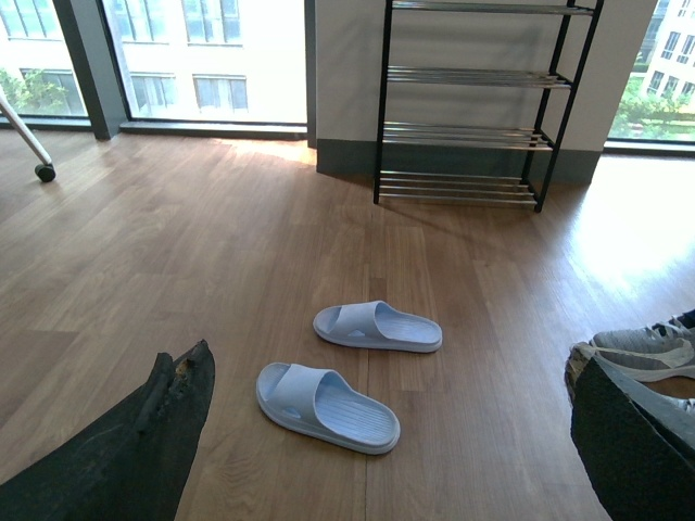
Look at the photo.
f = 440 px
What's the depth of point (338, 239) in this frame in millimetres? A rough figure will do. Use a full sentence. The camera is separated from point (338, 239) by 1124 mm.
Which is farther from the spot the photo was taken from, point (490, 455) or point (395, 357)? Use a full sentence. Comparing point (490, 455) with point (395, 357), the object at greater depth is point (395, 357).
Find the depth of point (444, 474). Use millimetres. A rough figure will do. Use a full sentence. The estimated depth of point (444, 474) from the camera is 600 mm.
Does point (76, 73) lie farther from the camera than point (679, 207)? Write 1 for yes and 0 for no. 1
Estimate the distance from the camera to point (193, 200). Use millimetres. A rough figure will do. Use a full sentence. Measured from the camera, point (193, 200) is 1327 mm away.
Kindly provide the distance between point (193, 200) and point (395, 357). Use millimetres. A rough figure will do. Use a full sentence. Point (395, 357) lies at a distance from point (193, 200) of about 863 mm.
